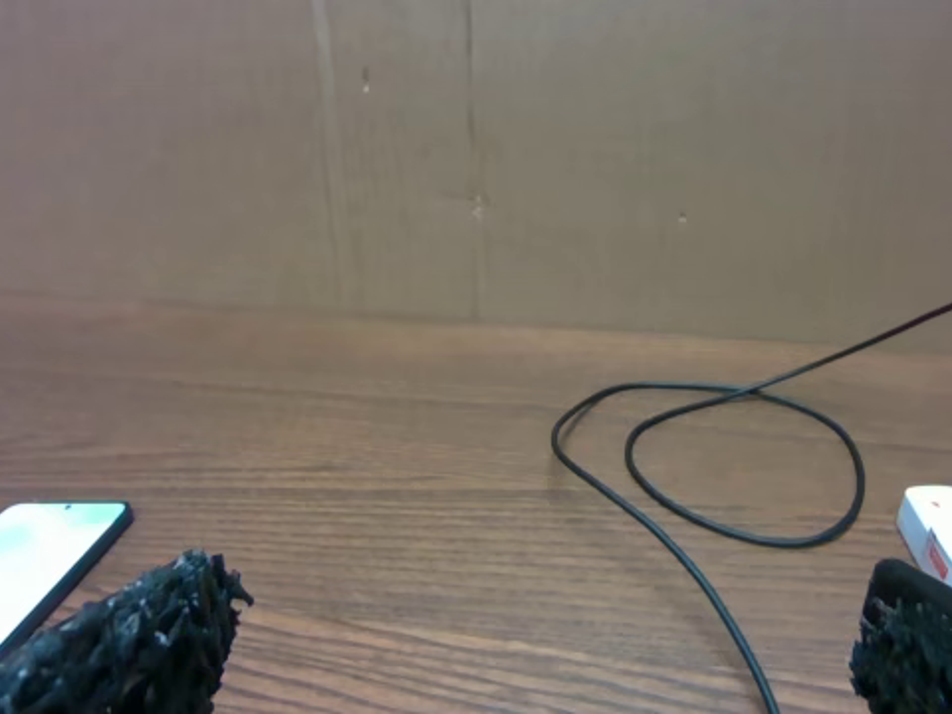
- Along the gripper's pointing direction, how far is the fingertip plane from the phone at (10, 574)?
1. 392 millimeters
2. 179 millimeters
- 2.
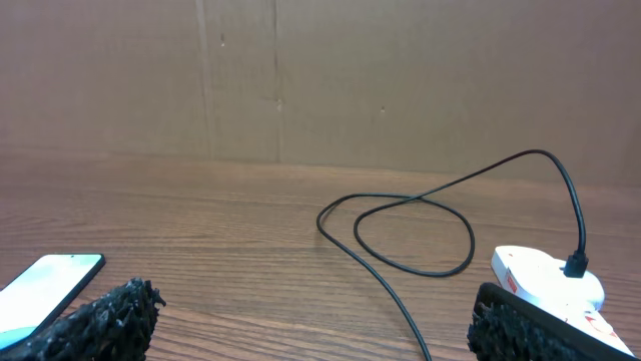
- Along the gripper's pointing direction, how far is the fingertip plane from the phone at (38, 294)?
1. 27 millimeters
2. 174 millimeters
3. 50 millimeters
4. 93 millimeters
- 2.
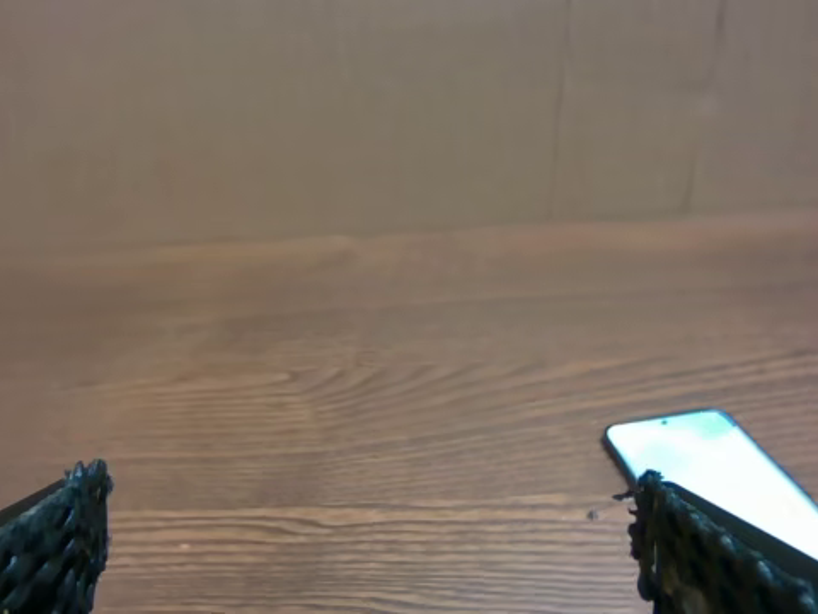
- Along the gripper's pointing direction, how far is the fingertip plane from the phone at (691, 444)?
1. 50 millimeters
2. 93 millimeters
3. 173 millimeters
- 3.
